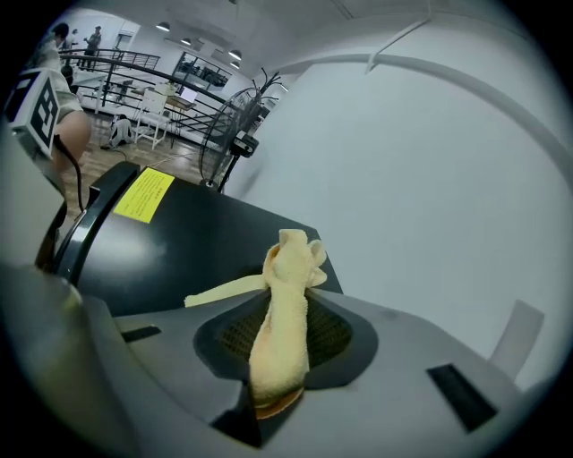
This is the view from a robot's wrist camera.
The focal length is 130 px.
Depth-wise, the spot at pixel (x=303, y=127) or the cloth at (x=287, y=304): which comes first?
The cloth at (x=287, y=304).

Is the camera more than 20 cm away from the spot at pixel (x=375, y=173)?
Yep.

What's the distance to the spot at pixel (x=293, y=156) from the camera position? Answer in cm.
84.8 cm.

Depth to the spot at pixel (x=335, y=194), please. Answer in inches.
22.6 in.

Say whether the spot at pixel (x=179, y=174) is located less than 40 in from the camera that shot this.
Nope.

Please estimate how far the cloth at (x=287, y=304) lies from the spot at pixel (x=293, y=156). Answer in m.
0.920 m.

